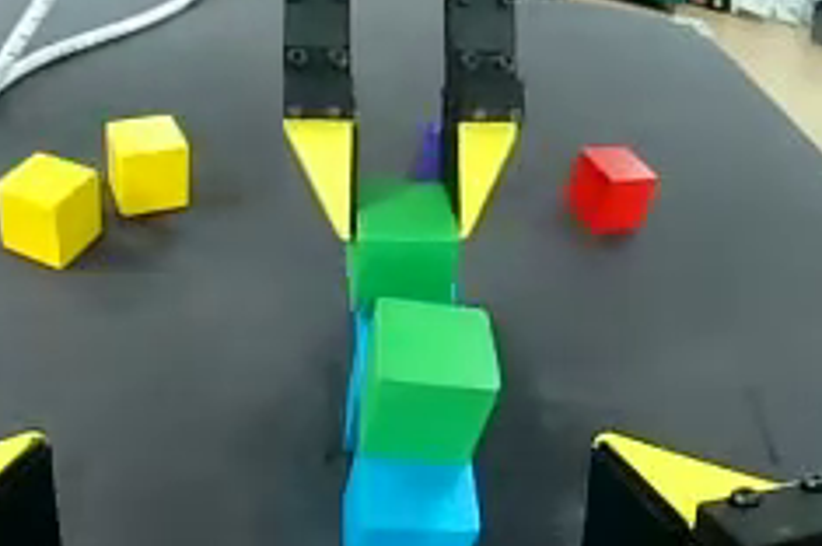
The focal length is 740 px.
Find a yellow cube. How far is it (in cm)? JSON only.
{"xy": [50, 197], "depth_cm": 25.8}
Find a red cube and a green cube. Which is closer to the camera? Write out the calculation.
Red cube: pixel (610, 194), depth ≈ 33.2 cm
Green cube: pixel (431, 355), depth ≈ 17.4 cm
Depths: 17.4 < 33.2
Answer: green cube
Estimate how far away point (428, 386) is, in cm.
16.6
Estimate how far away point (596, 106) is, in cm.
47.0
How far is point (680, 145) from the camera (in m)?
0.440
